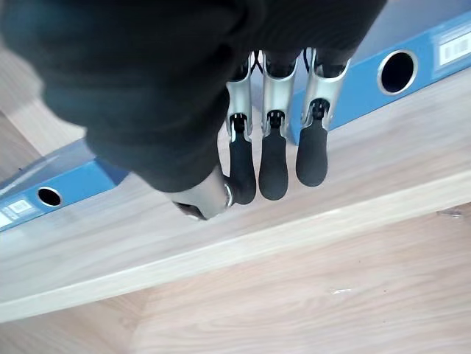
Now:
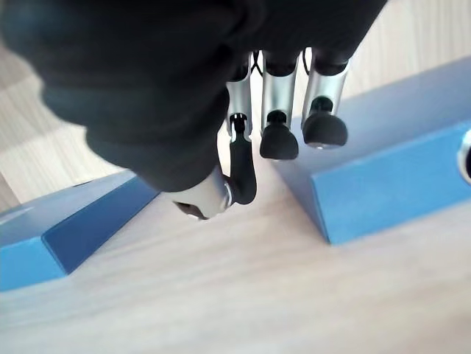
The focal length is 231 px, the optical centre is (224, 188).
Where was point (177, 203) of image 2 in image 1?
on the gripper
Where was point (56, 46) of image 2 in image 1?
on the gripper
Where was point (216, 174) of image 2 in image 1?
on the gripper
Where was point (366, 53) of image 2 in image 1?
out of view
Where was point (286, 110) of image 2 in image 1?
on the gripper
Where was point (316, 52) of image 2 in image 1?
on the gripper
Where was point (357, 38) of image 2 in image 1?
on the gripper
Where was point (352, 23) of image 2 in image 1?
on the gripper
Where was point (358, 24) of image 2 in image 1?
on the gripper
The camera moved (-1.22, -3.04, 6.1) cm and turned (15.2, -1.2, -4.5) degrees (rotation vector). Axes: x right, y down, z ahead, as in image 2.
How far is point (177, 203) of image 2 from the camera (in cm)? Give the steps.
Same point in image 1: it moves with the camera, so can't triangulate
Depth: about 9.1 cm
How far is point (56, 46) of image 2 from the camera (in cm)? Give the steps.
Same point in image 1: it moves with the camera, so can't triangulate
Depth: about 4.1 cm
